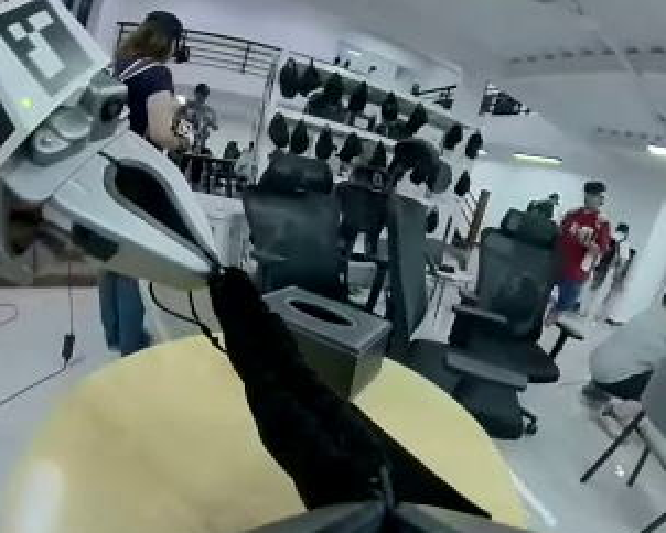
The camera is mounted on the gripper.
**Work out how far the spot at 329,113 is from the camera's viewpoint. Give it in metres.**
about 2.742 metres

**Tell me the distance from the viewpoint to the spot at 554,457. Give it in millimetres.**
about 1291 millimetres

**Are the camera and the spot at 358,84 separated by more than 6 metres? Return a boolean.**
false

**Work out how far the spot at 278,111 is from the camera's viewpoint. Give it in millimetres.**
about 2535 millimetres

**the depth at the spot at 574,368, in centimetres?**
about 241.3 centimetres

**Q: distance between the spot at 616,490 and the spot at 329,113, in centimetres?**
about 324.0 centimetres

